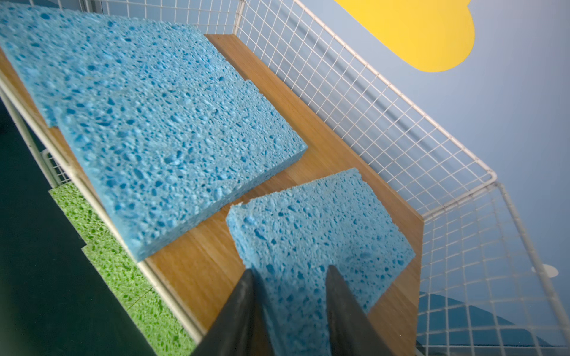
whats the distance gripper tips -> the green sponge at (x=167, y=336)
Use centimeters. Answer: The fingertips are 16.6 centimeters from the green sponge at (x=167, y=336).
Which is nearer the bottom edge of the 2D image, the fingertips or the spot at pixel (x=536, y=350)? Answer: The spot at pixel (x=536, y=350) is nearer the bottom of the 2D image than the fingertips.
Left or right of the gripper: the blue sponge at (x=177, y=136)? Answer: The blue sponge at (x=177, y=136)? left.
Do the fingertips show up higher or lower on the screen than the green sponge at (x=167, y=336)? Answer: The fingertips are higher in the photo.
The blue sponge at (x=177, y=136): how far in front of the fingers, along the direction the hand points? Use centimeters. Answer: That'd be 4.4 centimeters.
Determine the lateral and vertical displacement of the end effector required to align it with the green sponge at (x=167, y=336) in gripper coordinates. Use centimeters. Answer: To line the gripper up with the green sponge at (x=167, y=336) in its own frame, it should move 10.5 centimeters left and 12.3 centimeters down.
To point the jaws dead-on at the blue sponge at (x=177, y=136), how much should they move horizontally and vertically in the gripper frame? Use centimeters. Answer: To line the gripper up with the blue sponge at (x=177, y=136) in its own frame, it should move 5.9 centimeters left and 5.1 centimeters up.
